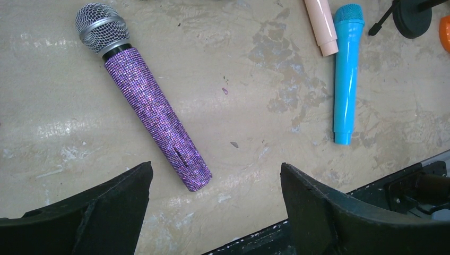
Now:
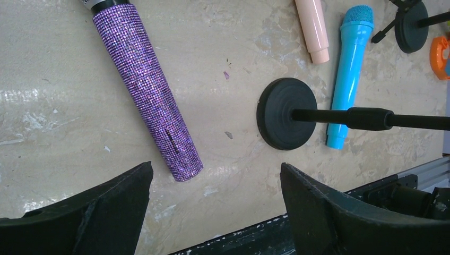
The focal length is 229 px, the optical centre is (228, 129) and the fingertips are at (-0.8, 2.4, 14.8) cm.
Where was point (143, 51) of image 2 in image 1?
[147, 84]
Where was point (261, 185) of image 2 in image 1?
[273, 188]
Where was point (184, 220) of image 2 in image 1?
[203, 226]
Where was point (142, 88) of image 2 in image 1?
[150, 115]
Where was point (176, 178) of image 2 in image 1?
[189, 189]
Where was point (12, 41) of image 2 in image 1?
[47, 93]
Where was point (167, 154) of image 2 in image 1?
[178, 169]
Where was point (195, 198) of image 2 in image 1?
[210, 206]
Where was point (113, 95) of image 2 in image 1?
[128, 123]
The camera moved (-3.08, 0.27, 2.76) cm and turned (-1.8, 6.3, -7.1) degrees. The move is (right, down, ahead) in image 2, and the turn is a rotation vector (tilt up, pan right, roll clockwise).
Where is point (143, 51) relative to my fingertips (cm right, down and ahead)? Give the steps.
Same point in image 1: (147, 84)
Lens distortion: small
Without the rotation = (147, 84) rotated by (1.8, -6.3, 7.1) degrees = (124, 62)
Disparity in x = 124 - 143 = -19 px
Pixels from centre = 124 - 228 = -104 px
Depth = (focal length * move right - pixels from centre * move ahead) / disparity = (229 * (-3.08) - (-104) * 2.76) / (-19) = (-705.32 - (-287.04)) / (-19) = -418.28 / (-19) = 22.0 cm
Right of the camera = (x - centre x) * depth / focal length = (143 - 228) * 22.0 / 229 = -8.2 cm
Down from the camera = (y - centre y) * depth / focal length = (51 - 129) * 22.0 / 229 = -7.5 cm
From the fingertips = (right, down, depth) - fingertips = (-8.2, -7.5, 22.0) - (-0.8, 2.4, 14.8) = (-7.4, -9.9, 7.2) cm
Between the fingers? no
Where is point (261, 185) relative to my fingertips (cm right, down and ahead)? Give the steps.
Same point in image 1: (273, 188)
Lens distortion: small
Without the rotation = (273, 188) rotated by (1.8, -6.3, 7.1) degrees = (240, 183)
Disparity in x = 240 - 261 = -21 px
Pixels from centre = 240 - 228 = 12 px
Depth = (focal length * move right - pixels from centre * move ahead) / disparity = (229 * (-3.08) - 12 * 2.76) / (-21) = (-705.32 - 33.12) / (-21) = -738.44 / (-21) = 35.2 cm
Right of the camera = (x - centre x) * depth / focal length = (261 - 228) * 35.2 / 229 = 5.1 cm
Down from the camera = (y - centre y) * depth / focal length = (185 - 129) * 35.2 / 229 = 8.6 cm
From the fingertips = (right, down, depth) - fingertips = (5.1, 8.6, 35.2) - (-0.8, 2.4, 14.8) = (5.9, 6.2, 20.4) cm
Between the fingers? no
